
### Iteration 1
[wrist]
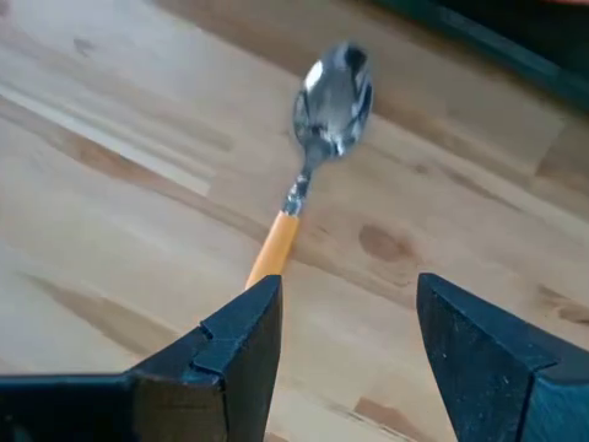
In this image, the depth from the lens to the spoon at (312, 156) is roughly 234 millimetres.

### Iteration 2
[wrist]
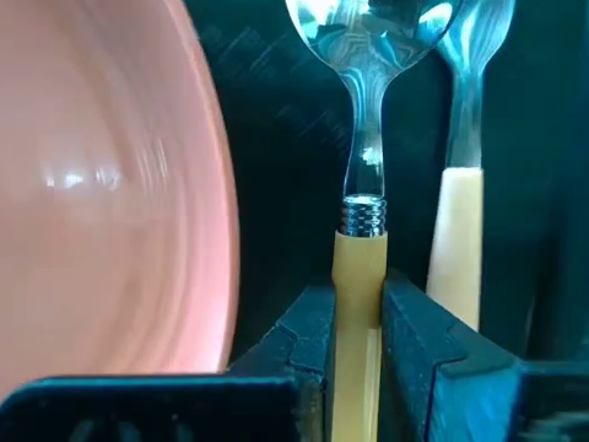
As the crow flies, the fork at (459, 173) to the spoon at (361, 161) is 30 millimetres.
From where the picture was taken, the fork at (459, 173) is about 109 millimetres away.
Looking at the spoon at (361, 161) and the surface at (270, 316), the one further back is the surface at (270, 316).

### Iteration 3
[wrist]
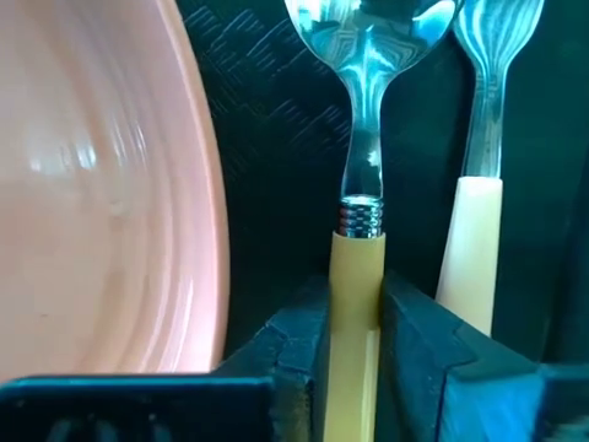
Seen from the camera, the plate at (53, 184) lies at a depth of 113 millimetres.
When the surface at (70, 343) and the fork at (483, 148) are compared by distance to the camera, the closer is the fork at (483, 148).
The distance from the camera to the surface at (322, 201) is 111 millimetres.

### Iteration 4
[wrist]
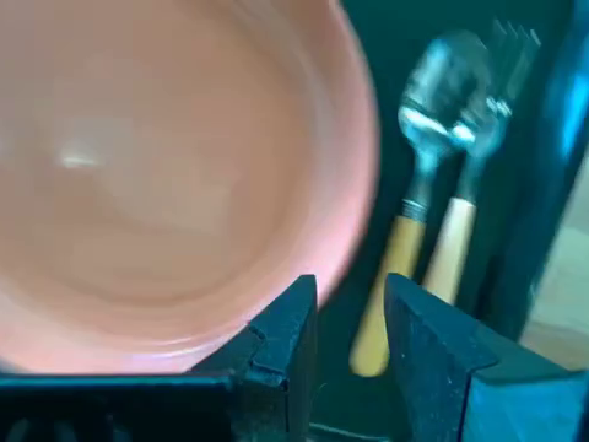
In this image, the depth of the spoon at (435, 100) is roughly 213 millimetres.
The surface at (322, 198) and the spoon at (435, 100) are 83 millimetres apart.
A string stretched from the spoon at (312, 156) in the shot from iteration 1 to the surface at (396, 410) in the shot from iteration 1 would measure 177 millimetres.
